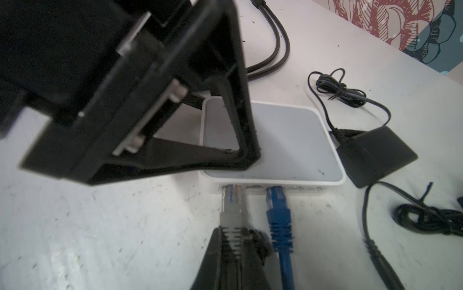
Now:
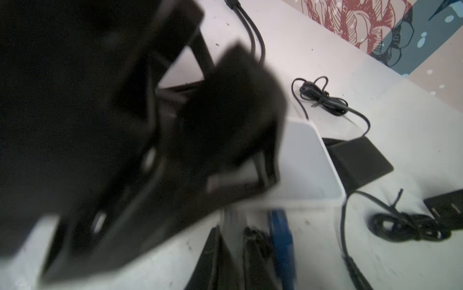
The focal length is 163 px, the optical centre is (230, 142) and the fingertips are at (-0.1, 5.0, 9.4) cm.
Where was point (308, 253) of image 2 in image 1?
[328, 233]
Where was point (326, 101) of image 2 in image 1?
[343, 93]
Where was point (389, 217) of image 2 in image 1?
[414, 208]
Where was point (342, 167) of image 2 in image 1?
[363, 158]
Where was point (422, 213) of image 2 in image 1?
[453, 209]
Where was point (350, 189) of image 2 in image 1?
[372, 179]
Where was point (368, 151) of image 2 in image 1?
[389, 140]
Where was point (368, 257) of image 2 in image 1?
[391, 244]
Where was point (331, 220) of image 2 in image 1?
[353, 205]
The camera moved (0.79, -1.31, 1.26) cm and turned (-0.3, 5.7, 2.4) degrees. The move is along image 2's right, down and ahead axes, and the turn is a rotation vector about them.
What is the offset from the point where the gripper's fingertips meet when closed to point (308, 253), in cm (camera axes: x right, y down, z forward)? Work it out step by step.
In image 1: (328, 233)
Lens distortion: small
Corrected for the turn = (328, 233) rotated by (0.3, -5.7, -2.4) degrees = (310, 223)
Shift in y = 223 - 253 = -30 px
Pixels from centre = 223 - 142 = 81 px
Depth = (focal length · move down - pixels from centre · move ahead) / shift = (163 · (-1.31) - 81 · 1.26) / (-30) = (-213.53 - 102.06) / (-30) = -315.59 / (-30) = 10.5 cm
Right of the camera ≈ 5.1 cm
Down from the camera ≈ 6.7 cm
Offset = (right, down, depth) - fingertips = (5.1, 6.7, 10.5) - (-0.1, 5.0, 9.4) = (5.2, 1.7, 1.1) cm
Between the fingers? no
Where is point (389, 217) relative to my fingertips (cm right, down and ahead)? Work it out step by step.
In image 1: (414, 208)
Lens distortion: small
Corrected for the turn = (414, 208) rotated by (0.3, -5.7, -2.4) degrees = (383, 194)
Shift in y = 194 - 217 = -23 px
Pixels from centre = 194 - 142 = 52 px
Depth = (focal length · move down - pixels from centre · move ahead) / shift = (163 · (-1.31) - 52 · 1.26) / (-23) = (-213.53 - 65.52) / (-23) = -279.05 / (-23) = 12.1 cm
Right of the camera ≈ 11.9 cm
Down from the camera ≈ 5.3 cm
Offset = (right, down, depth) - fingertips = (11.9, 5.3, 12.1) - (-0.1, 5.0, 9.4) = (12.0, 0.3, 2.7) cm
Between the fingers? no
